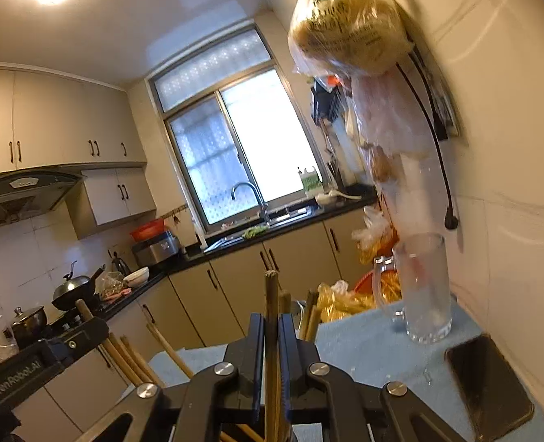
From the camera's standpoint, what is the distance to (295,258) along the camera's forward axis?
1.43m

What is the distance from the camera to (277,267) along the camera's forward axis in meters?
1.45

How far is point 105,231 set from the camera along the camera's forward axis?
1.75 metres

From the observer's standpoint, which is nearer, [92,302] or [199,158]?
[92,302]

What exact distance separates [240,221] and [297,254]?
0.80 m

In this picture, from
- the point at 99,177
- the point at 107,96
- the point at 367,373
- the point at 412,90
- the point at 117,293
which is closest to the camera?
the point at 367,373

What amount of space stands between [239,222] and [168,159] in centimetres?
85.8

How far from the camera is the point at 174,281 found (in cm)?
159.0

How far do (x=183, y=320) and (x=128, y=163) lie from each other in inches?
53.62

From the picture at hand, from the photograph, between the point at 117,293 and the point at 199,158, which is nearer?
the point at 117,293

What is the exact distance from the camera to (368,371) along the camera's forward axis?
291 millimetres

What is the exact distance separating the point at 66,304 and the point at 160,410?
149.2cm

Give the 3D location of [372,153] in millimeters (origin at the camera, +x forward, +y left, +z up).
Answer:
(928, -400, 281)

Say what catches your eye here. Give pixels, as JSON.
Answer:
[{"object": "dark phone", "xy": [487, 386]}, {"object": "clear glass mug", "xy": [424, 289]}]

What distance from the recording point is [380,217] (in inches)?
42.07

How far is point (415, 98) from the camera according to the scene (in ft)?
1.45

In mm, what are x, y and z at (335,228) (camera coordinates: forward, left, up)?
(1356, -349, -38)

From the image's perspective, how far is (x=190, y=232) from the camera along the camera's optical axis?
209.9cm
